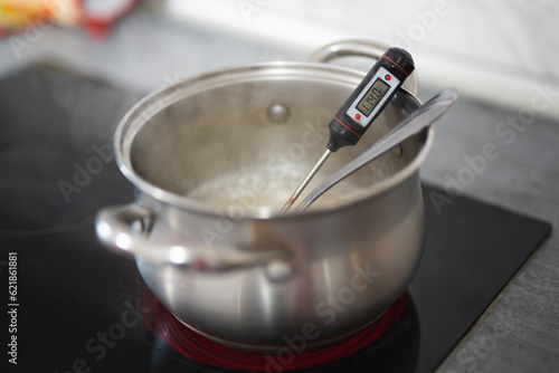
<question>real length of the thermometer display screen (millimetres)? No need to be exact. Write numbers in words.</question>
<answer>twenty-four millimetres</answer>
<question>real length of the pot rim (millimetres)? No need to be exact. Write numbers in words.</question>
<answer>two hundred ten millimetres</answer>
<question>real length of the pot handle at (133,244) (millimetres)? No need to be exact. Write numbers in words.</question>
<answer>one hundred ten millimetres</answer>
<question>Before I do anything, I need to know how wide the metal thermometer probe is. I need it in millimetres. No need to be exact. Write numbers in words.</question>
<answer>twenty-one millimetres</answer>
